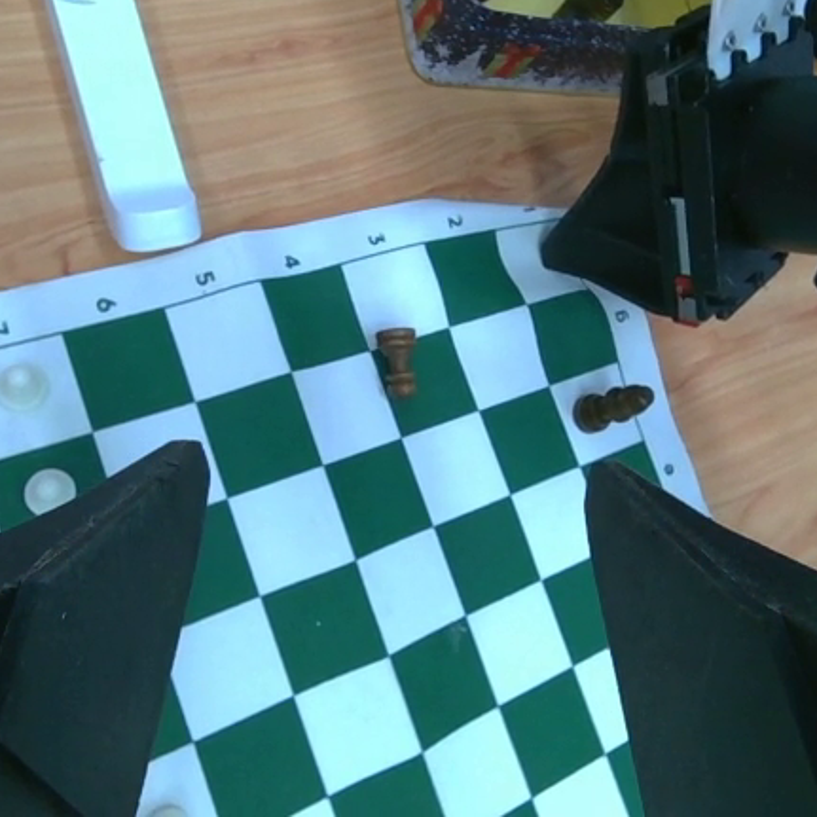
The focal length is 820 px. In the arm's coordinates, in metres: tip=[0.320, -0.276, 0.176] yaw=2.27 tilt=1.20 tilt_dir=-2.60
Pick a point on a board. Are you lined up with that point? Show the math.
Board: pixel (338, 533)
Where the gripper would land if lowered vertically: (237, 541)
Gap right in the picture ~ 0.037 m
Gap up in the picture ~ 0.004 m
Picture right, in the arm's axes = (cos(yaw), sin(yaw)) = (cos(2.27), sin(2.27)) = (-0.644, 0.765)
Picture up, in the arm's axes = (-sin(yaw), cos(yaw)) = (-0.765, -0.644)
Move = gap right * picture right + gap up * picture up = 0.037 * (-0.644, 0.765) + 0.004 * (-0.765, -0.644) = (-0.027, 0.026) m
New position = tip + move = (0.320, -0.276) + (-0.027, 0.026) = (0.293, -0.250) m
Distance to move = sqrt((-0.027)**2 + 0.026**2) = 0.037 m
Lined up (within 0.02 m)? 0.037 >= 0.02, so no
